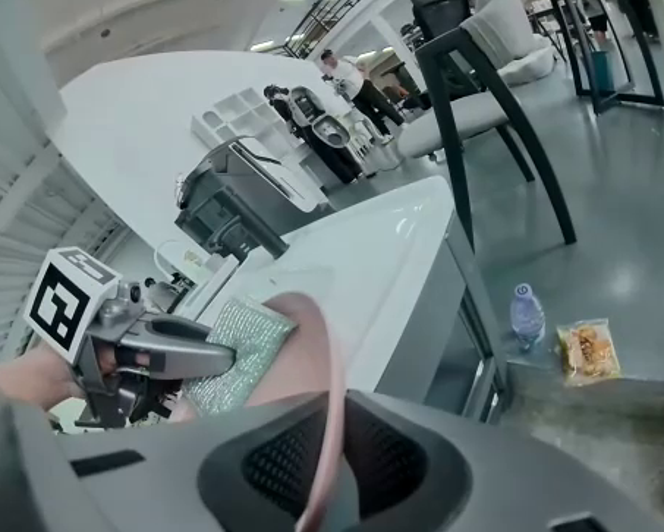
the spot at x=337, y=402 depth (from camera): 9.8 cm.
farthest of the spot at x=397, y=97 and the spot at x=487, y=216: The spot at x=397, y=97.
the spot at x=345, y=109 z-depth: 310.2 cm.
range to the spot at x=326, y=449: 8.9 cm.
